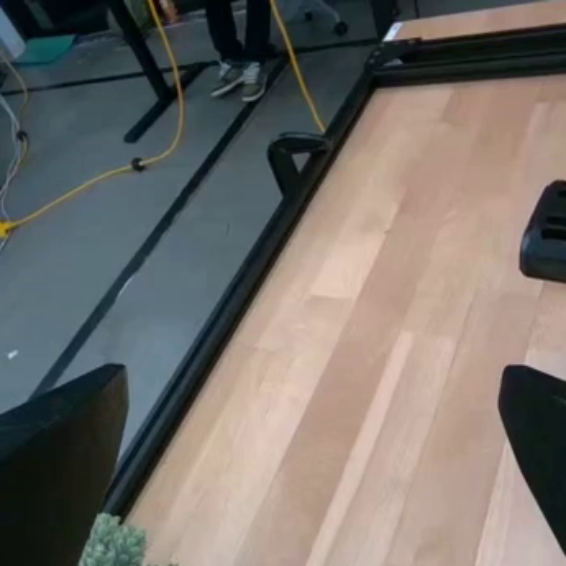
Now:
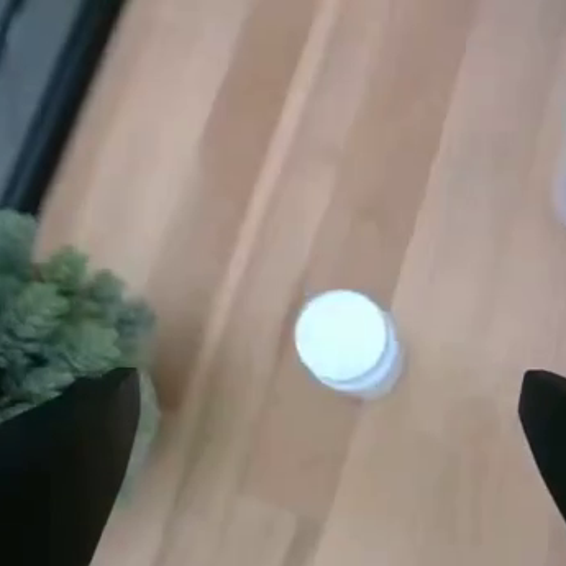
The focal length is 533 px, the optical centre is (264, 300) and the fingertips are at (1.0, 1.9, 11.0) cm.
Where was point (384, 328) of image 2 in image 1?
out of view
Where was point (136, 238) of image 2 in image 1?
[213, 554]
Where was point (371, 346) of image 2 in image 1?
out of view
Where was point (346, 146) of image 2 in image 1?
[411, 482]
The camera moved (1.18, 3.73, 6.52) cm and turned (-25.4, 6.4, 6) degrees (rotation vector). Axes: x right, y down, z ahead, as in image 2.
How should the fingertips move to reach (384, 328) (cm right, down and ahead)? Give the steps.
Match in image 1: out of view, so can't triangulate
Estimated depth ≈ 20.1 cm
Right of the camera = (x − centre x) × depth ÷ focal length = (384 − 264) × 20.1 ÷ 533 = 4.5 cm
Down from the camera = (y − centre y) × depth ÷ focal length = (328 − 300) × 20.1 ÷ 533 = 1.1 cm
From the fingertips = (right, down, depth) − fingertips = (4.5, 1.1, 20.1) − (1.0, 1.9, 11.0) = (3.5, -0.8, 9.1) cm
Between the fingers? no
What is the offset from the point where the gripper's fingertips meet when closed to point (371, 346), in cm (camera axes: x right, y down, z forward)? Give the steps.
Match in image 1: out of view, so can't triangulate
Estimated depth ≈ 19.9 cm
Right of the camera = (x − centre x) × depth ÷ focal length = (371 − 264) × 19.9 ÷ 533 = 4.0 cm
Down from the camera = (y − centre y) × depth ÷ focal length = (346 − 300) × 19.9 ÷ 533 = 1.7 cm
From the fingertips = (right, down, depth) − fingertips = (4.0, 1.7, 19.9) − (1.0, 1.9, 11.0) = (3.0, -0.2, 8.9) cm
Between the fingers? no
